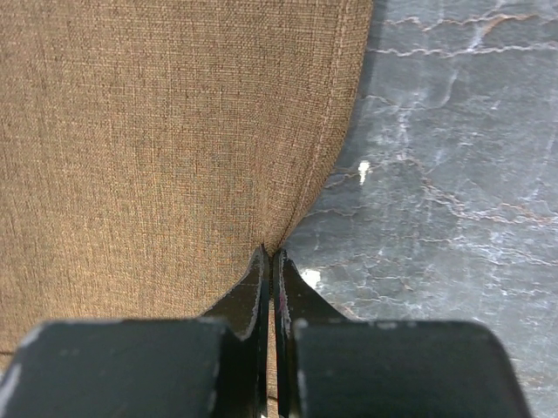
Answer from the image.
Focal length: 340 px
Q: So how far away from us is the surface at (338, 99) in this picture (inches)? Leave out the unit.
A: 5.0
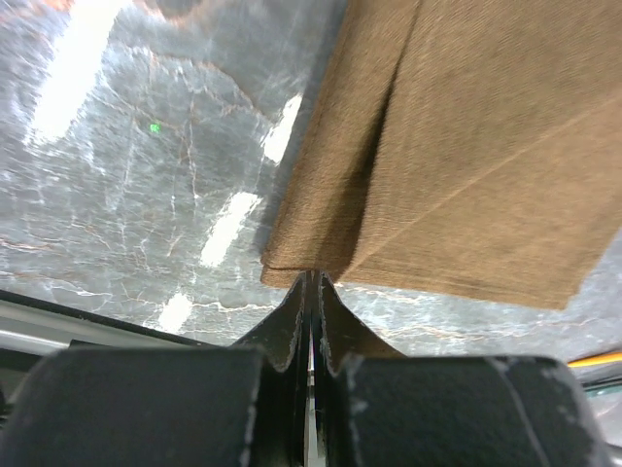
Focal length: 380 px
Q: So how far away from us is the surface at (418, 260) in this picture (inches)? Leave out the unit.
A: 8.6
